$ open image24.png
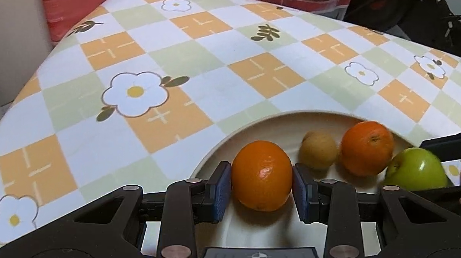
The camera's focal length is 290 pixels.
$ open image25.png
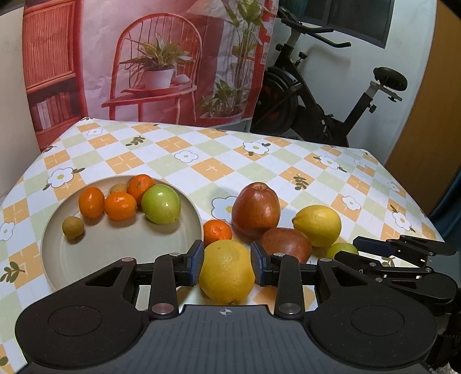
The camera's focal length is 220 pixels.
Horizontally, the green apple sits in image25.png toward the left.
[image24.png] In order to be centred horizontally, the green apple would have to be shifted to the left.
